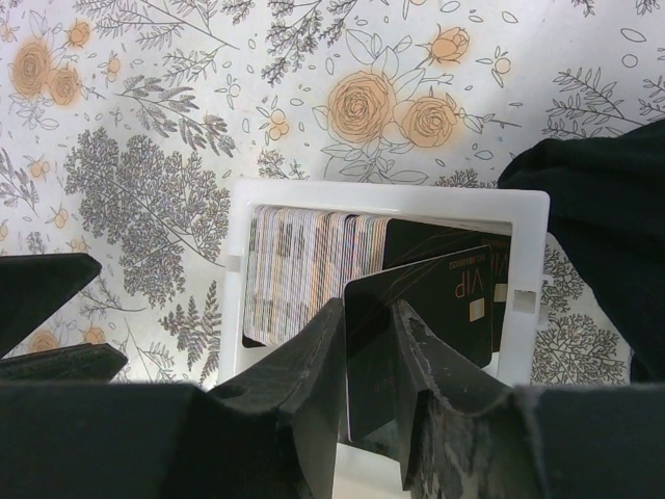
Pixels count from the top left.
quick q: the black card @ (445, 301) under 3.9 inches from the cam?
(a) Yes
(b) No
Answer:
(b) No
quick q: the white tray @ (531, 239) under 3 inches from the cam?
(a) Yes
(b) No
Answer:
(b) No
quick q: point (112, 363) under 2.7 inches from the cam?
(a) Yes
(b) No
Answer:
(b) No
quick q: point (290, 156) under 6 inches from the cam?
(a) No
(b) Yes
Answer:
(a) No
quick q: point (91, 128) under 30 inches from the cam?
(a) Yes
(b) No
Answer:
(a) Yes
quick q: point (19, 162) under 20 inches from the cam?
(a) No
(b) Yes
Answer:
(b) Yes
